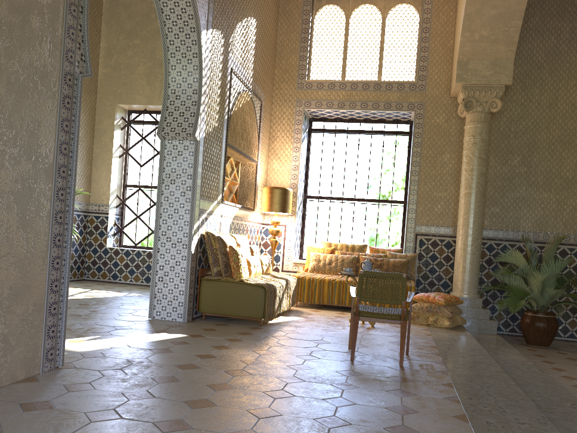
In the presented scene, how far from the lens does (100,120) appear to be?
15020mm

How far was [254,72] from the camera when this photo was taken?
12259 mm

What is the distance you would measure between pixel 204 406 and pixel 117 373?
1.36 metres

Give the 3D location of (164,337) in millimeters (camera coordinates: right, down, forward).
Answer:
(-1795, 1750, 7573)

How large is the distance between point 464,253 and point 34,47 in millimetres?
9783

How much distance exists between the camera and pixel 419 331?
9856mm

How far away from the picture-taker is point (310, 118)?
1481cm

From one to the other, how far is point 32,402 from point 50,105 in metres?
2.80

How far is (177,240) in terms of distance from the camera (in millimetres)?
9045

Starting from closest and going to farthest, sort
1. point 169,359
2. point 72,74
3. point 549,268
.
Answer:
point 72,74, point 169,359, point 549,268

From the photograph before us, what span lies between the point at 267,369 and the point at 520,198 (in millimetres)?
9103

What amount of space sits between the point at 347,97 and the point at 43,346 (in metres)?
10.3

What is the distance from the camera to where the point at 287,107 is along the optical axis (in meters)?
14.0

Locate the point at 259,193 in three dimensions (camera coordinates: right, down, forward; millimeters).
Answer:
(-727, -572, 13343)

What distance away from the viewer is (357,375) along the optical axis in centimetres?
612

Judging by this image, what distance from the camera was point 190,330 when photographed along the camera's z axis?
824 centimetres

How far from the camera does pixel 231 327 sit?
8.84m

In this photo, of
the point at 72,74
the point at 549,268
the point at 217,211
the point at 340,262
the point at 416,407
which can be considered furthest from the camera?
the point at 340,262

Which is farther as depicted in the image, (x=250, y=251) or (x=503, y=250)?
(x=503, y=250)

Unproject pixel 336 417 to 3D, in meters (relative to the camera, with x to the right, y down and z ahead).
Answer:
(0.42, 1.77, 4.54)

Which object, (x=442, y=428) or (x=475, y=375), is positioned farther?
(x=475, y=375)

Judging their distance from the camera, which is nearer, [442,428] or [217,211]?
[442,428]

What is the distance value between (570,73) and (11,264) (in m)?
12.7
